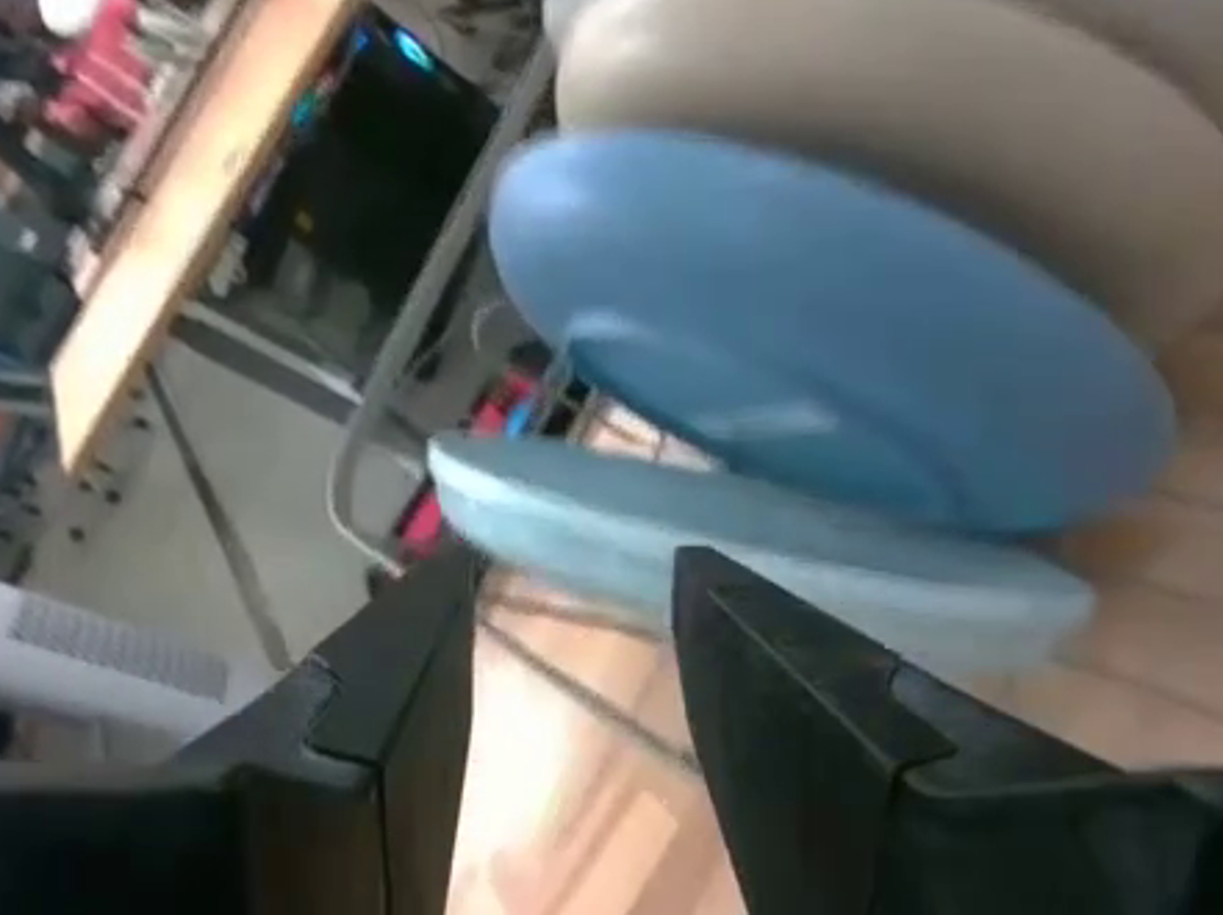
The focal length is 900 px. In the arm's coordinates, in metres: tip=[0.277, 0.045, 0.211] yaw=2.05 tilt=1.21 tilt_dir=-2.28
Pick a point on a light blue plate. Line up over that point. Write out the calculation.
Light blue plate: at (586, 517)
Going straight down, the gripper lands at: (1137, 897)
Gap right in the picture ≈ -0.042 m
Gap up in the picture ≈ 0.058 m
Picture right, in the arm's axes = (cos(yaw), sin(yaw)) = (cos(2.05), sin(2.05)) = (-0.461, 0.887)
Picture up, in the arm's axes = (-sin(yaw), cos(yaw)) = (-0.887, -0.461)
Move = gap right × picture right + gap up × picture up = -0.042 × (-0.461, 0.887) + 0.058 × (-0.887, -0.461) = (-0.032, -0.064) m
Goal = tip + move = (0.277, 0.045) + (-0.032, -0.064) = (0.245, -0.019) m
Distance to move = √((-0.032)² + (-0.064)²) = 0.072 m
Lined up before the move (within 0.02 m)? 0.072 ≥ 0.02, so no
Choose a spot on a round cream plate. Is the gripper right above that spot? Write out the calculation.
Round cream plate: at (902, 79)
Going straight down, the gripper lands at: (1137, 897)
Gap right in the picture ≈ 0.053 m (measured parallel to the ground, though from here the point appears left of the landing spot)
Gap up in the picture ≈ 0.128 m
Picture right, in the arm's axes = (cos(yaw), sin(yaw)) = (cos(2.05), sin(2.05)) = (-0.461, 0.887)
Picture up, in the arm's axes = (-sin(yaw), cos(yaw)) = (-0.887, -0.461)
Move = gap right × picture right + gap up × picture up = 0.053 × (-0.461, 0.887) + 0.128 × (-0.887, -0.461) = (-0.138, -0.012) m
Goal = tip + move = (0.277, 0.045) + (-0.138, -0.012) = (0.139, 0.033) m
Distance to move = √((-0.138)² + (-0.012)²) = 0.139 m
Lined up (within 0.02 m)? 0.139 ≥ 0.02, so no
